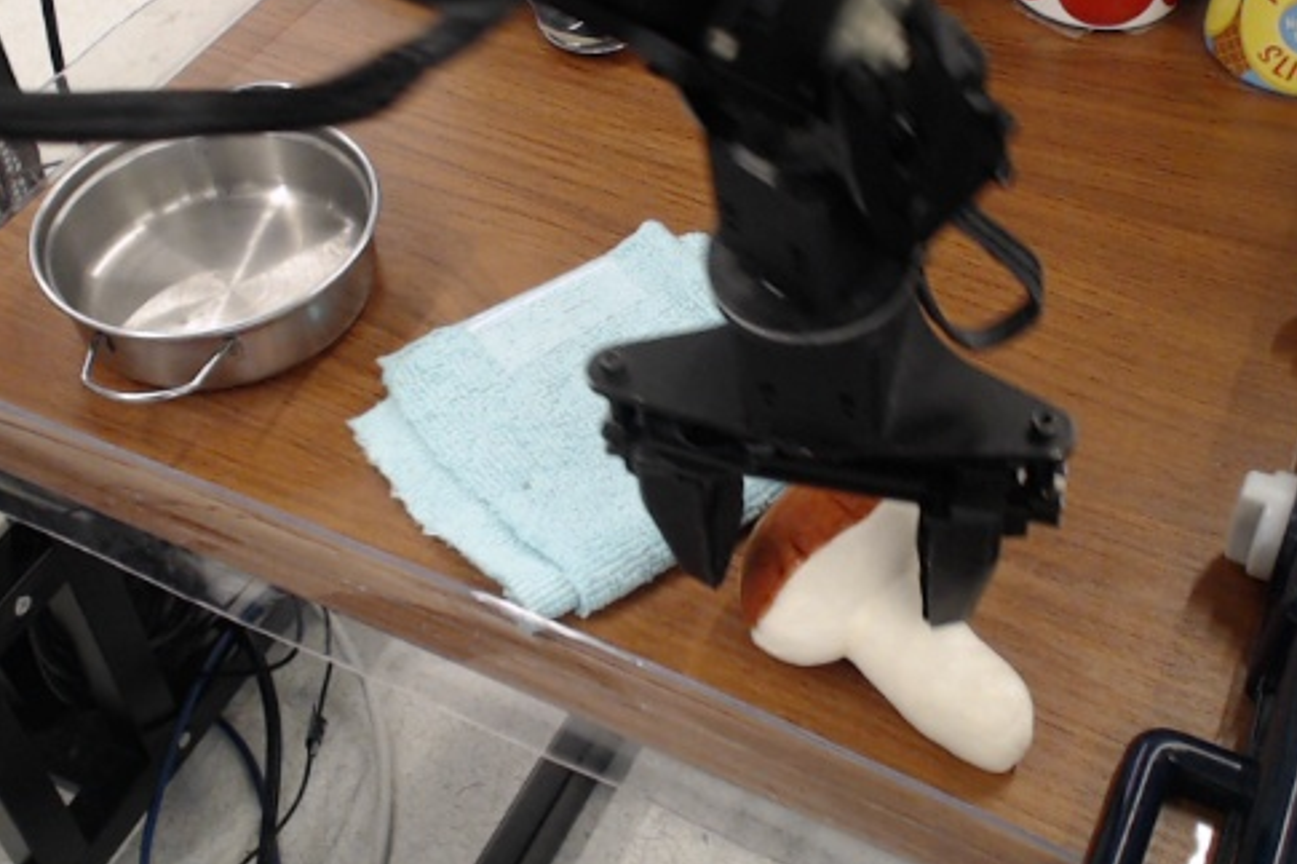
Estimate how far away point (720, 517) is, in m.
0.374
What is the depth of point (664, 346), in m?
0.347
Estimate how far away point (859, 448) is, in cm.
32.6
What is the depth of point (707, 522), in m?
0.361
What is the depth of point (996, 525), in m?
0.331
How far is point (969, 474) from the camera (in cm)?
33.5
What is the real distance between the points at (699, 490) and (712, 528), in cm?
2.1
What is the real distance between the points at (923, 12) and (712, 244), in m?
0.077
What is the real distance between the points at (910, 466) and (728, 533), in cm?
6.0
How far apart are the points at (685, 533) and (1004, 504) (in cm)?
7.4
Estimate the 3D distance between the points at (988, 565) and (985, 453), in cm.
3.3
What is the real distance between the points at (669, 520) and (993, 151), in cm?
12.1
